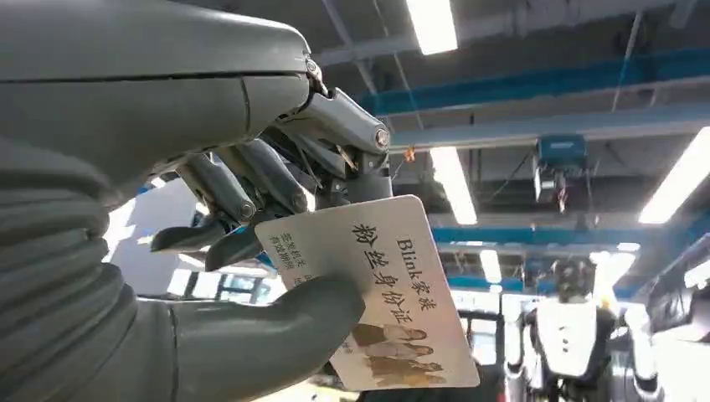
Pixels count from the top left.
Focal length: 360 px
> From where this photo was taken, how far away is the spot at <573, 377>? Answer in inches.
65.8 inches
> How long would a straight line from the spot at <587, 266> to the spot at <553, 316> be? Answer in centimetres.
37.7 centimetres
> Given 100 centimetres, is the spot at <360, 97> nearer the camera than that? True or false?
false
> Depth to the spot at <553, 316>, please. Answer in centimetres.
183.1 centimetres
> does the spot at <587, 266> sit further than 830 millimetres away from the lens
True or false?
true
